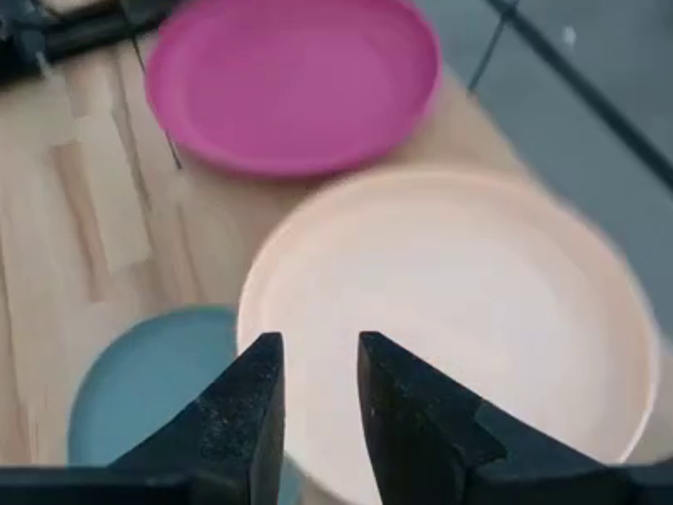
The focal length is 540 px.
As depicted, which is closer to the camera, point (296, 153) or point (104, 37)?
point (296, 153)

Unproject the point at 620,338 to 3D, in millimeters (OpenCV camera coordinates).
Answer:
(130, 40, 263)

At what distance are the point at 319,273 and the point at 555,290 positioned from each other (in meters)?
0.12

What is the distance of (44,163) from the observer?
0.54 metres

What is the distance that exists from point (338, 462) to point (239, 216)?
321mm

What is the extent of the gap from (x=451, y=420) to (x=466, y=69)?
2.13 meters

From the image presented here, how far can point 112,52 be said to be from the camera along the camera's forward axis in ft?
2.08

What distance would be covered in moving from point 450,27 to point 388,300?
6.951ft

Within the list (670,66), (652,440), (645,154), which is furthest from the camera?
(670,66)

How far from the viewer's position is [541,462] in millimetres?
61

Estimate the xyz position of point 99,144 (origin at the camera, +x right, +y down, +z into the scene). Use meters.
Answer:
(-0.256, -0.117, 0.557)

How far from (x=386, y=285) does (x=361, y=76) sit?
0.17 metres

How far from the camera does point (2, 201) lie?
20.29 inches

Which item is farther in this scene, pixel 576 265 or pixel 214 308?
pixel 214 308

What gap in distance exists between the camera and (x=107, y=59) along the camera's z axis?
24.74 inches

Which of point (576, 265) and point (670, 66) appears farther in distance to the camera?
point (670, 66)

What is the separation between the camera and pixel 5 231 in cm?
49.8

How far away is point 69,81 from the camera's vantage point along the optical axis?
0.61m

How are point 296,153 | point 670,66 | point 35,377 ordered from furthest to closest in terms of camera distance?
1. point 670,66
2. point 35,377
3. point 296,153

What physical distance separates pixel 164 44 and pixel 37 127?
29.0 centimetres

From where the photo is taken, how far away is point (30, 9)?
0.62 metres

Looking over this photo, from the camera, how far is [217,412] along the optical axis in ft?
0.23

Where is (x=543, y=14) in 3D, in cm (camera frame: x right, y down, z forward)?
(79.8, -92.9, 220.5)
